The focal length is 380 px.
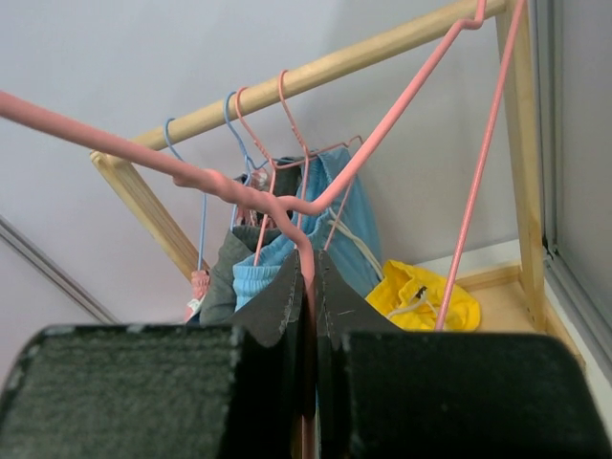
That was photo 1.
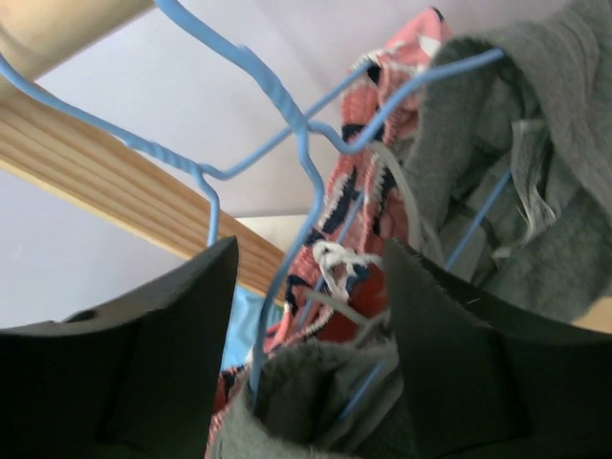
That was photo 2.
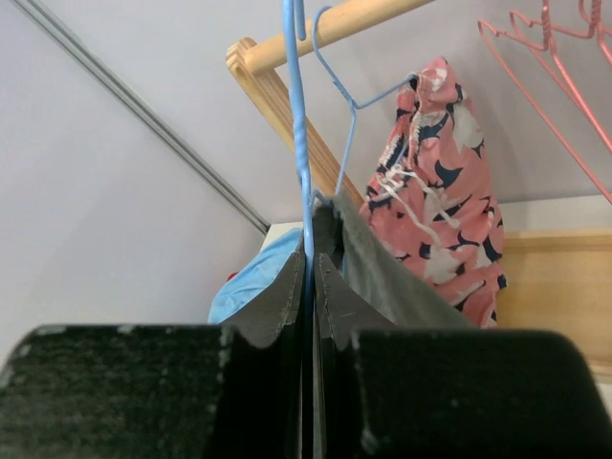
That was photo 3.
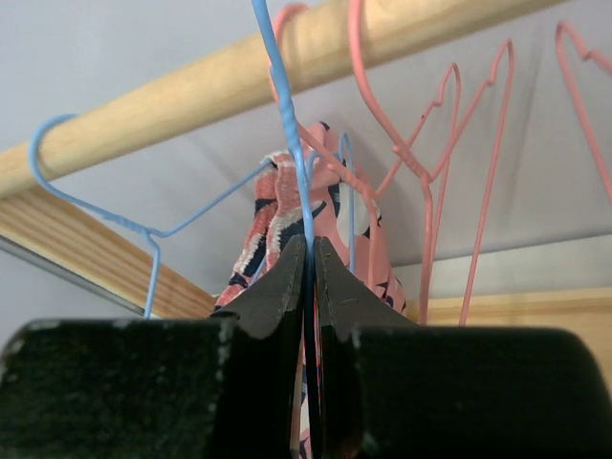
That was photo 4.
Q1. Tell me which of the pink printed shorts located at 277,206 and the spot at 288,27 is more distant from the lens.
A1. The pink printed shorts located at 277,206.

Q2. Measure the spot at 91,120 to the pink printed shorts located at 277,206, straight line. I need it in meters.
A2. About 0.198 meters.

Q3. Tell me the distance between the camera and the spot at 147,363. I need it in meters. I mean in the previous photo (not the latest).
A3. About 0.032 meters.

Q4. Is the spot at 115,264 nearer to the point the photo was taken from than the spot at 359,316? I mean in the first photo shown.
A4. Nope.

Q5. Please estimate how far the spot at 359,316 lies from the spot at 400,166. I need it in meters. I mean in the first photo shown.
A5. About 0.712 meters.

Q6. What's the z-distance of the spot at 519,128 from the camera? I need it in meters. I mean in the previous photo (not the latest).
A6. About 0.602 meters.

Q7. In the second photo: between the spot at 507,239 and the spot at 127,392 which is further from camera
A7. The spot at 507,239.

